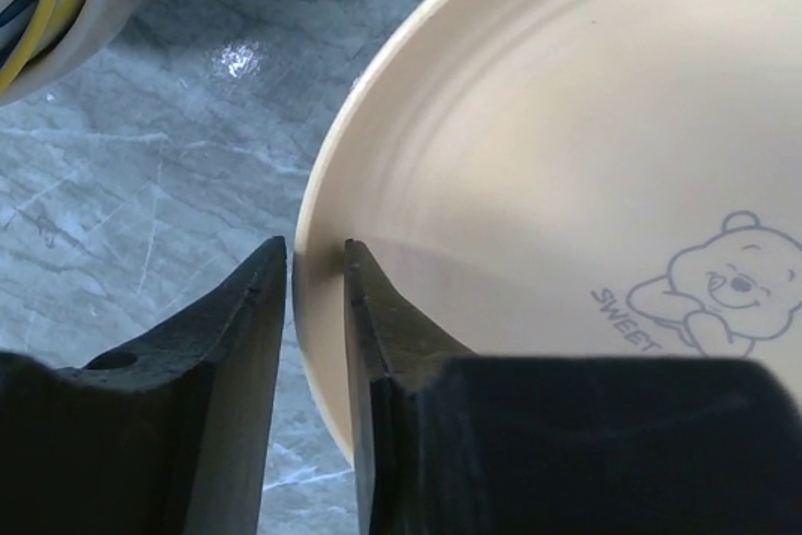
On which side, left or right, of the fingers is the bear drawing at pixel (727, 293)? Right.
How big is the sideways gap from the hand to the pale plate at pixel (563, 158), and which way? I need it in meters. 0.062 meters right.
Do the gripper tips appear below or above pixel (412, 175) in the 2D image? Below.
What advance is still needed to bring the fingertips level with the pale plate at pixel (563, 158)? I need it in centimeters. 1.7 centimeters.
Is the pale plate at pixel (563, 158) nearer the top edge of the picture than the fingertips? Yes.
